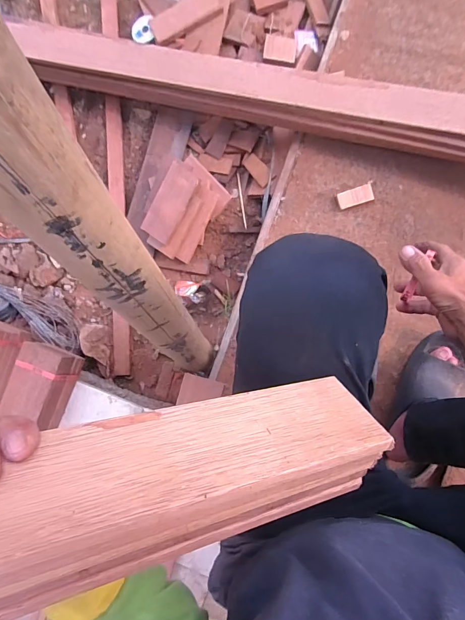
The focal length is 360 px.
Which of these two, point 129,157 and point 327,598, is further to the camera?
point 129,157

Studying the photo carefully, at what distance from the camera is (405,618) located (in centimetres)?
19.4

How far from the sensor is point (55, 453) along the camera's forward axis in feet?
0.576

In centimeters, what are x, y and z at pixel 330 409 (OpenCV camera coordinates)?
(6.6, 6.7, 23.0)

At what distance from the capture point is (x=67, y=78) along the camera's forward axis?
823 mm

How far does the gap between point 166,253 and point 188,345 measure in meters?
0.265

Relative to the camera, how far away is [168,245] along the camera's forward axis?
75.9 cm

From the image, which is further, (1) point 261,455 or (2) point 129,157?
(2) point 129,157

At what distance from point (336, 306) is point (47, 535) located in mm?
209

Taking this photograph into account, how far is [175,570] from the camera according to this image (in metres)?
0.514

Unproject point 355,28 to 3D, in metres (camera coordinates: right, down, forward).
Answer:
(0.232, -0.518, 0.746)

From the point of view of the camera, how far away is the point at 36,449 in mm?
175

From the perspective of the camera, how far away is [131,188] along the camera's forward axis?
0.835 m

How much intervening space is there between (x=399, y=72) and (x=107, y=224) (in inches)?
27.78

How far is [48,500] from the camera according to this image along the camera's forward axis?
6.02 inches

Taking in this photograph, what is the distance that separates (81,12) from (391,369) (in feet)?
3.342

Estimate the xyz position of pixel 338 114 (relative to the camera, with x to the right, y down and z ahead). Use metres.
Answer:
(0.182, -0.322, 0.653)

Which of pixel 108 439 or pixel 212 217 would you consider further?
pixel 212 217

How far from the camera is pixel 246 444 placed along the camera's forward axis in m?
0.195

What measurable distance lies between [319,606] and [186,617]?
0.113 meters

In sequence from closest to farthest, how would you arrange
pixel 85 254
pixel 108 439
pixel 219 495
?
pixel 219 495, pixel 108 439, pixel 85 254

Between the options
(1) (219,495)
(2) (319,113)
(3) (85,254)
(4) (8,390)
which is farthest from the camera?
(2) (319,113)

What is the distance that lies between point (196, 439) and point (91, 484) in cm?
5.7
